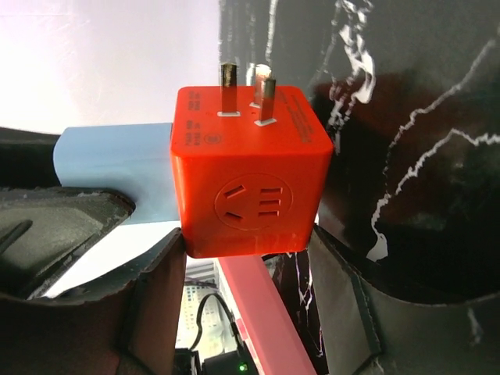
How wide does the hand have to open to take the orange cube socket? Report lengths in cm. Answer in JSON.
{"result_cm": 5.4}
What depth would a depth sensor at the camera report for the pink bar? Report lengths in cm. Answer in JSON.
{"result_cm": 18.9}
Checking: how far is the orange cube socket from my camera right now? Report lengths in cm. Answer in JSON.
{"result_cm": 10.9}
